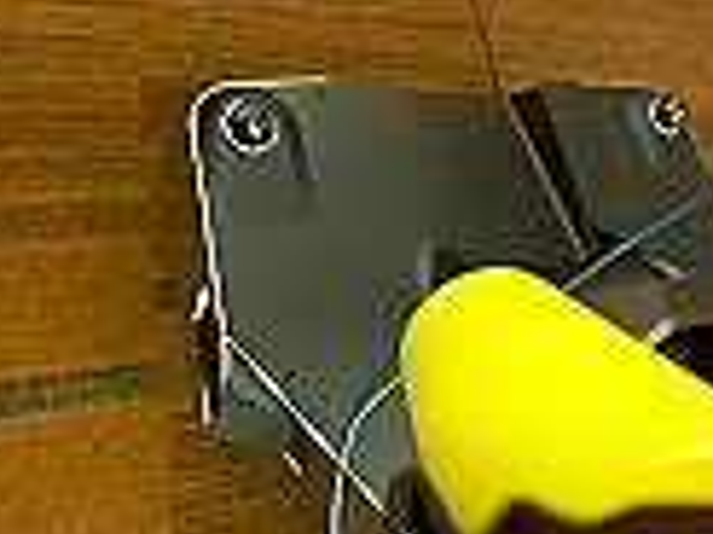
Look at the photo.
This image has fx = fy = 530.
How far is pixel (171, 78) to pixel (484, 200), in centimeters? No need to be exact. 49 centimeters.
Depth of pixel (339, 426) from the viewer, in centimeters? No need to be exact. 40 centimeters.
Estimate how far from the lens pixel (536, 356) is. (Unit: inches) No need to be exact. 5 inches.
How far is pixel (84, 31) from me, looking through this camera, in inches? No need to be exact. 29 inches.
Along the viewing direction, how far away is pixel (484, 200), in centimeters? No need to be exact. 56 centimeters.
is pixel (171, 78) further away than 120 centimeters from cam No.
